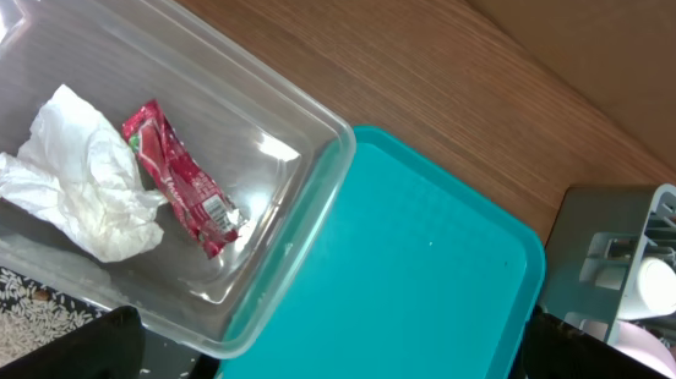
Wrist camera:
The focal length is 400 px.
1. Verify: the spot at (33, 4) has smaller depth from the camera than the spot at (541, 360). True or false?
false
2. Which of the spot at (484, 53) and the spot at (633, 296) is at the front, depth-wise?
the spot at (633, 296)
3. Now determine: the spot at (28, 16) or the spot at (391, 58), which is farther from the camera?
the spot at (391, 58)
